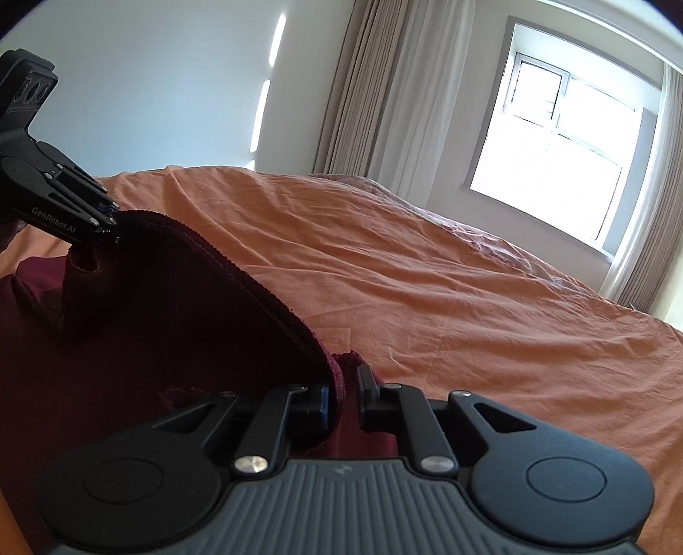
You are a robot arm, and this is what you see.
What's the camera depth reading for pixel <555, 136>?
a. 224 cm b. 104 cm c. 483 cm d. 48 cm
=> a
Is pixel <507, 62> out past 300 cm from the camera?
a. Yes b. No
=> b
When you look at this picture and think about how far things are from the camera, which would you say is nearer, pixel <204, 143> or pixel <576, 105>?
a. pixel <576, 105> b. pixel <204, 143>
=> b
